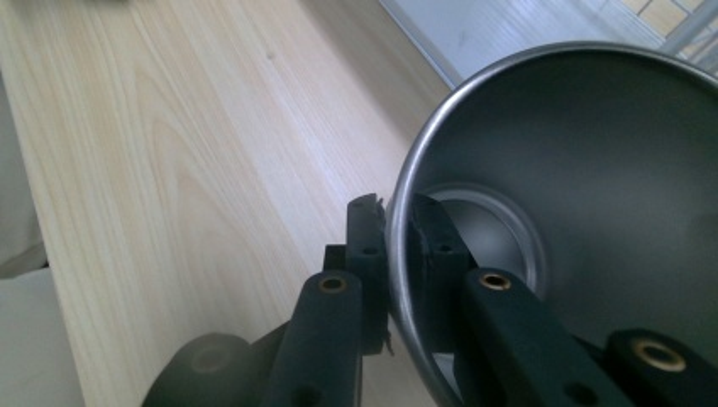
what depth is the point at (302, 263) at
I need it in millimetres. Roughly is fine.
Approximately 186 millimeters.
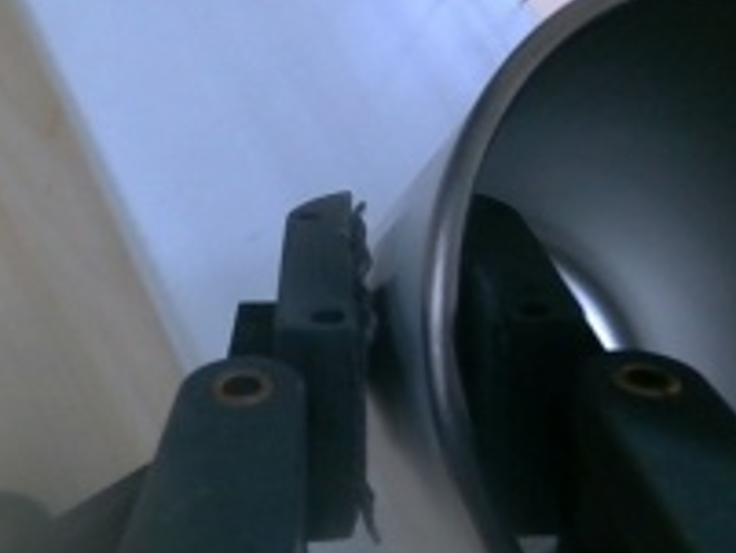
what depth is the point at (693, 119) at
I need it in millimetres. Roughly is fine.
Approximately 155 millimeters.
